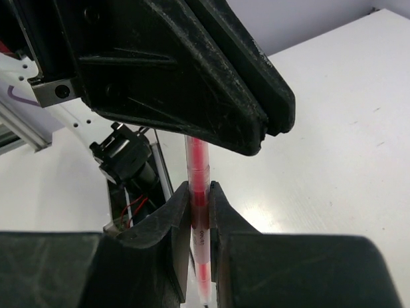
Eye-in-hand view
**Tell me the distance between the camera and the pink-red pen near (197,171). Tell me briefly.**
Roughly 0.121 m.

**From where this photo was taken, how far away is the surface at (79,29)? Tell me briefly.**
Somewhere near 0.102 m.

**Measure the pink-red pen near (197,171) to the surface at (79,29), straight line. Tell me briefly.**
I'd say 0.075 m.

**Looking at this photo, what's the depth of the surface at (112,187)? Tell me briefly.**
0.552 m or so.

